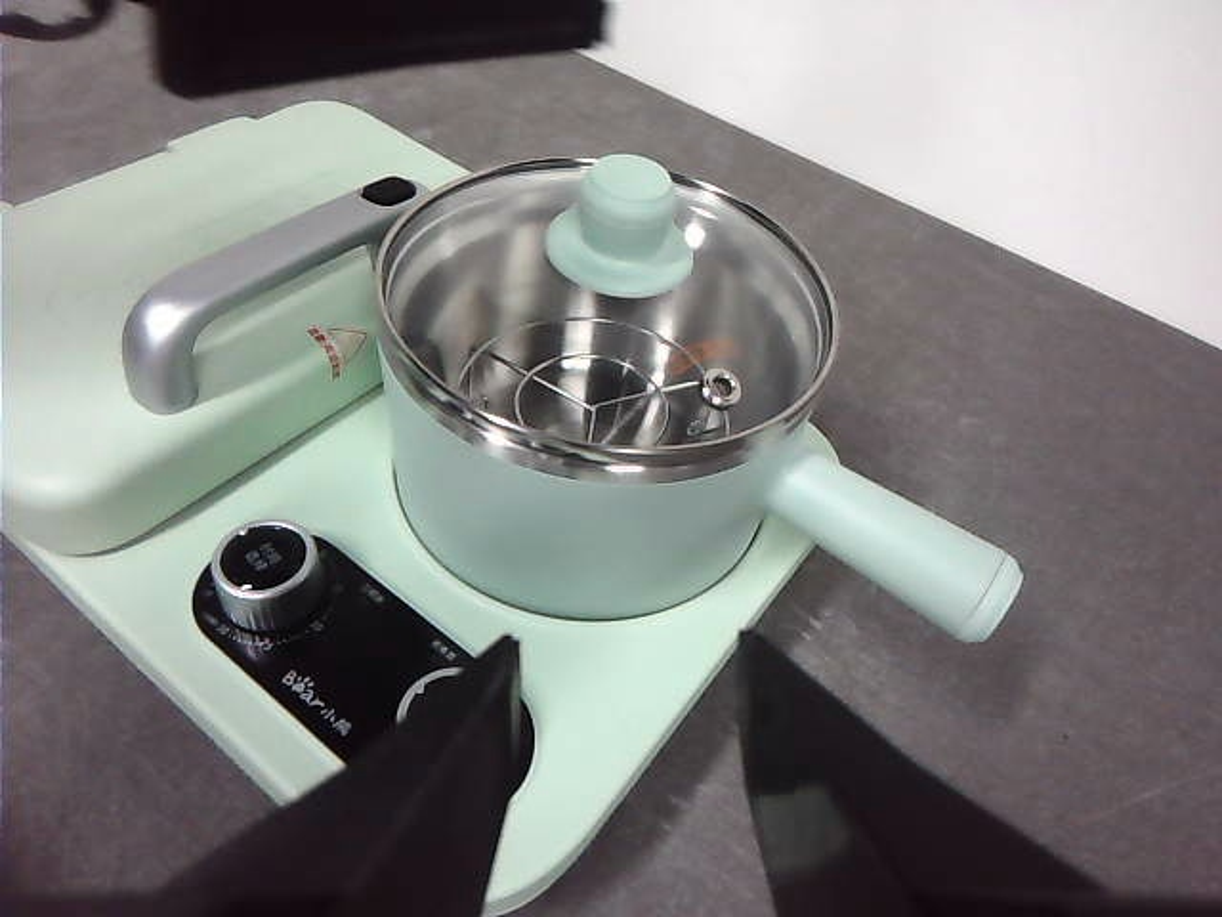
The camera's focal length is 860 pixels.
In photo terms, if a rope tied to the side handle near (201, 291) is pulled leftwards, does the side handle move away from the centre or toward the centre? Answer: away from the centre
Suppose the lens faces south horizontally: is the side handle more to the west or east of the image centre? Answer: east
